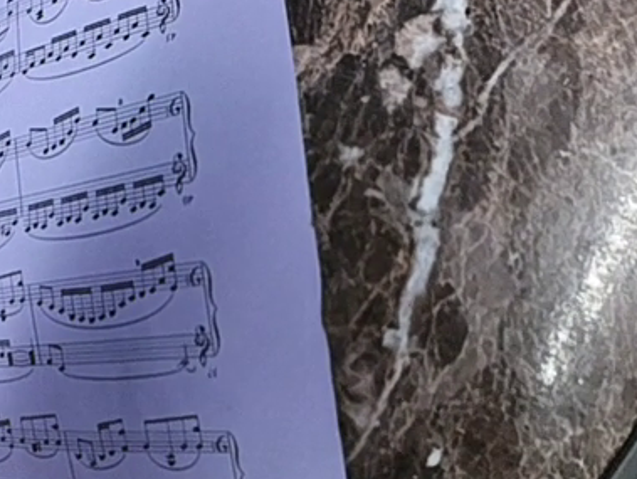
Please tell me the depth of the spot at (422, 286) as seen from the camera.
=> From the lens, the spot at (422, 286) is about 0.137 m away.
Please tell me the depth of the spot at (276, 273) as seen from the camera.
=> From the lens, the spot at (276, 273) is about 0.143 m away.
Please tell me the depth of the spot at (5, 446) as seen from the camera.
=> From the lens, the spot at (5, 446) is about 0.160 m away.
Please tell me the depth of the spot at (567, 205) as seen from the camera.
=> From the lens, the spot at (567, 205) is about 0.131 m away.
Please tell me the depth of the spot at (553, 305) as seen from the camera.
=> From the lens, the spot at (553, 305) is about 0.131 m away.
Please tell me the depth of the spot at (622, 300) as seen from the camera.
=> From the lens, the spot at (622, 300) is about 0.128 m away.
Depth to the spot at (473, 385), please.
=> In this image, the depth of the spot at (473, 385) is roughly 0.135 m.
